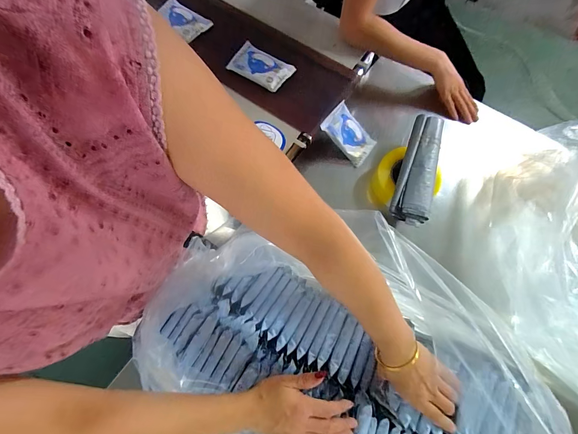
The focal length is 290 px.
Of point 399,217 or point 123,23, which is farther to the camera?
point 399,217

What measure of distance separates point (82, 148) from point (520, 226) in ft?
2.464

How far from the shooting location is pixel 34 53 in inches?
5.74

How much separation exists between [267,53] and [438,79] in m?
0.419

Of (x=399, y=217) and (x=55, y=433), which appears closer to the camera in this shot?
(x=55, y=433)

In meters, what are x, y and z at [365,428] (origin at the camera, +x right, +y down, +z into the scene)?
(0.113, 0.314, 0.437)

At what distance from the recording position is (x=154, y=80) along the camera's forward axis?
18.0 cm

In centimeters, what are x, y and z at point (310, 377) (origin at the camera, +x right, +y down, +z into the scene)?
(3.2, 24.0, 43.9)

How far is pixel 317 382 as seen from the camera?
43.5 centimetres

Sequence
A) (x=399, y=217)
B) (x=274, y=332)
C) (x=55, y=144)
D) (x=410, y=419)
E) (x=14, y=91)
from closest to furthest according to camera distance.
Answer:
(x=14, y=91)
(x=55, y=144)
(x=410, y=419)
(x=274, y=332)
(x=399, y=217)

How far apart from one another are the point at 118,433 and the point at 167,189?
28.1 cm

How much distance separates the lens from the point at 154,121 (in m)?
0.191

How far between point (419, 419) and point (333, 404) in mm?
131

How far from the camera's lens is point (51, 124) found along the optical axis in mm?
172

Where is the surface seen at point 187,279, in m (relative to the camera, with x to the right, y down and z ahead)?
(-0.169, 0.103, 0.486)

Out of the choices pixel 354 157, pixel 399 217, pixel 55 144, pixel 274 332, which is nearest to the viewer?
pixel 55 144

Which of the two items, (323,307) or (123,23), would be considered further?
(323,307)

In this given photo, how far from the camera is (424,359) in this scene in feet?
1.387

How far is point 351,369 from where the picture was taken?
519 mm

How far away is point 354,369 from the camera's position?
1.701ft

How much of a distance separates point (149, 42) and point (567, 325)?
0.716 meters

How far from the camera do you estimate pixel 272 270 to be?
575 millimetres

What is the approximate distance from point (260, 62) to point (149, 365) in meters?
0.652
